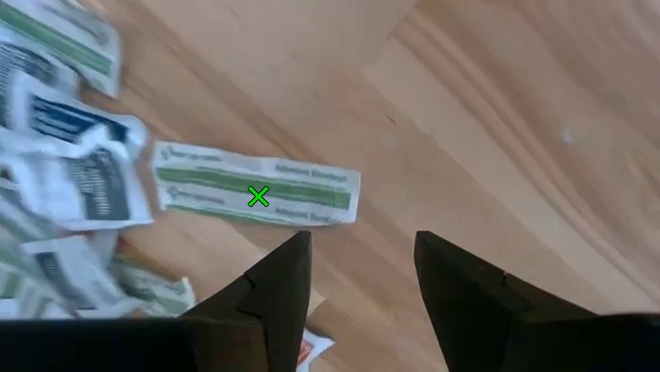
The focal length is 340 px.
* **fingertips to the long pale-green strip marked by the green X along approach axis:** 3.8 centimetres
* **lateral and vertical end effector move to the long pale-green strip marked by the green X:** 4.4 centimetres to the left, 0.0 centimetres up
